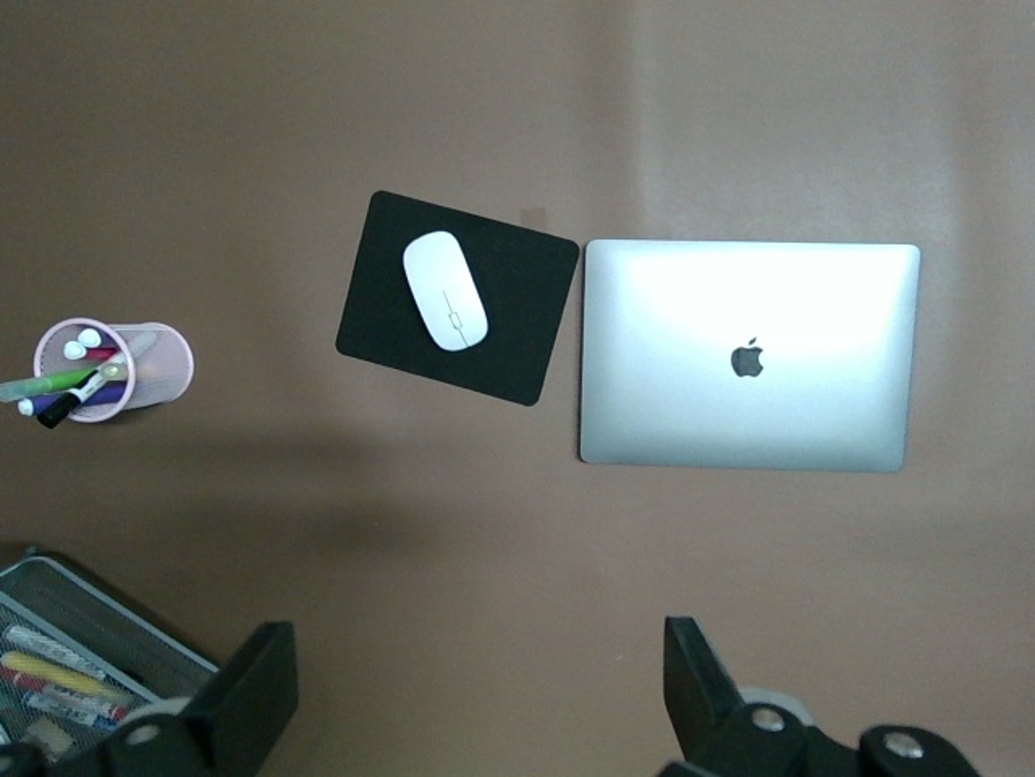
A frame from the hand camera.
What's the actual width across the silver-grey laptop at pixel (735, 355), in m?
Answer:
0.208
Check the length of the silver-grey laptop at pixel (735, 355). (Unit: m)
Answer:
0.299
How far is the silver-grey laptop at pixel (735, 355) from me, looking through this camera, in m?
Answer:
0.582
